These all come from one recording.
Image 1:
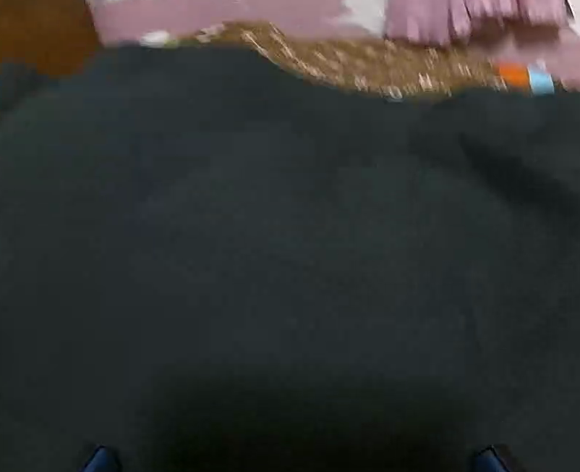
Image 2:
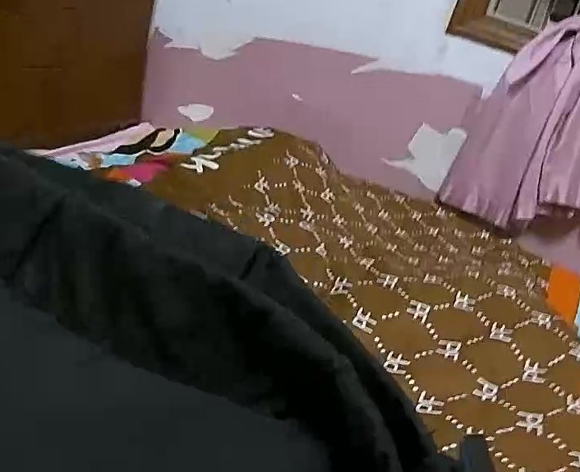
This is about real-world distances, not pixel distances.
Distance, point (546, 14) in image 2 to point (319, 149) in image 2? 67.8 cm
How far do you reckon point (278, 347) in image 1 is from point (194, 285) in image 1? 3.4 cm
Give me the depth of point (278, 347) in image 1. 11.9 cm
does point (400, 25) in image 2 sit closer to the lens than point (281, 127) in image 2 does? yes
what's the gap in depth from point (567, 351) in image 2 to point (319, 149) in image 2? 62.1 cm
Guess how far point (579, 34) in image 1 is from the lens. 96.9 cm
